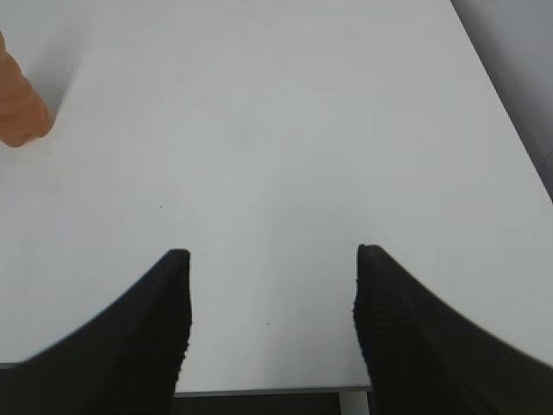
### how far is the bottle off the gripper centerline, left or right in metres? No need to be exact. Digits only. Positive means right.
-0.24

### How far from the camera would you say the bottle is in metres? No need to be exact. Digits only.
0.43

